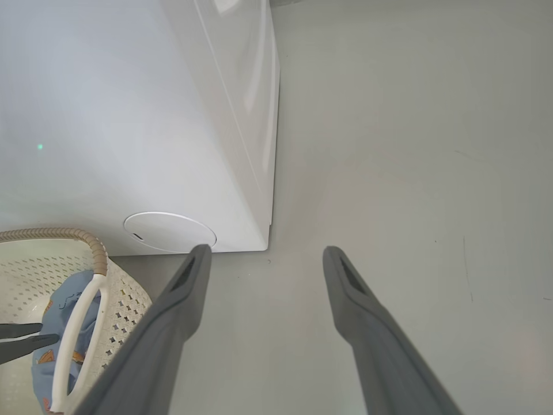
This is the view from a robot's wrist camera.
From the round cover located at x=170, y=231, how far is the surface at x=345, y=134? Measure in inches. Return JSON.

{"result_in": 11.4}

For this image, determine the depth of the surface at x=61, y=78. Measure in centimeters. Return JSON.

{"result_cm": 14.5}

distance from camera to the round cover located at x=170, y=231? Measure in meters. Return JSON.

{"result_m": 0.307}

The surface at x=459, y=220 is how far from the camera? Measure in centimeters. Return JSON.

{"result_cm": 33.7}

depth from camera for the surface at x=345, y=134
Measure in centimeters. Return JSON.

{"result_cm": 43.7}

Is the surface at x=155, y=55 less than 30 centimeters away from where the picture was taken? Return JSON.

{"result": true}

